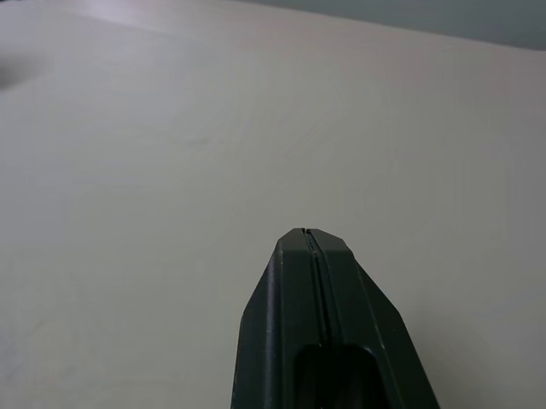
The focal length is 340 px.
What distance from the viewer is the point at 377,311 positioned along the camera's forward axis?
63 millimetres

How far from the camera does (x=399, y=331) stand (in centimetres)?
6.2

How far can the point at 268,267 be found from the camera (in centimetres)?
7.5

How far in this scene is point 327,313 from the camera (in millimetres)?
62

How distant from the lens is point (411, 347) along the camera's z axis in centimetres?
6.0

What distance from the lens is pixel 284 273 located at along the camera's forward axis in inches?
2.68

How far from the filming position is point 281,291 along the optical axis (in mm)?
64

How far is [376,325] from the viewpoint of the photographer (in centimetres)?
6.1
